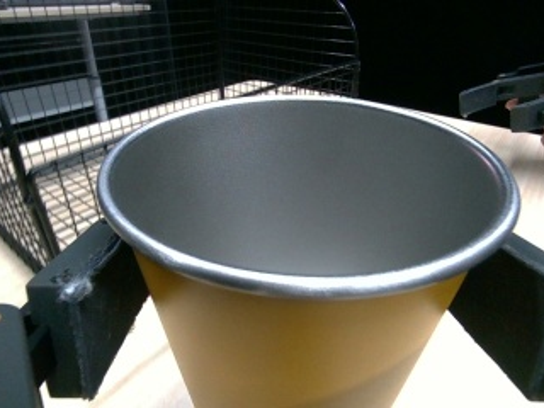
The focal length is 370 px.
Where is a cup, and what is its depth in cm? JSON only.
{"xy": [310, 211], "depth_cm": 11.4}
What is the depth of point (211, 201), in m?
0.101
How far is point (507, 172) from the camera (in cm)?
6.4
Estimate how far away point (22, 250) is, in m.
0.247
